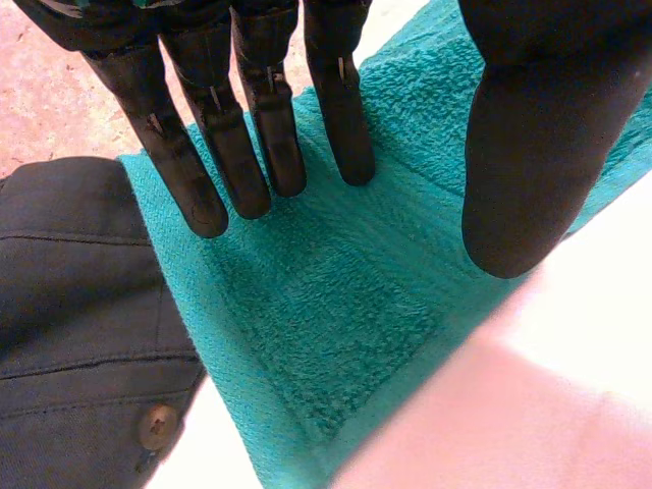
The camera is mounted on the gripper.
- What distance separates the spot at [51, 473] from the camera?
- The estimated depth of the spot at [51, 473] from the camera is 130 mm.
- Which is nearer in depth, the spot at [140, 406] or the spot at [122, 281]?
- Of the spot at [140, 406] and the spot at [122, 281], the lower depth value goes to the spot at [140, 406].
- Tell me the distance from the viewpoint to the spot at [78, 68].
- The estimated depth of the spot at [78, 68] from the camera is 479 mm.
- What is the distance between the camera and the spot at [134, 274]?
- The spot at [134, 274] sits 177 mm from the camera.
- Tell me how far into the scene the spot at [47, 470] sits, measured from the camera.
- The distance between the lens and the spot at [47, 470] is 131 mm.
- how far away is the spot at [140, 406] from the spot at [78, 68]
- From the spot at [78, 68] to the spot at [140, 406] it is 491 mm.
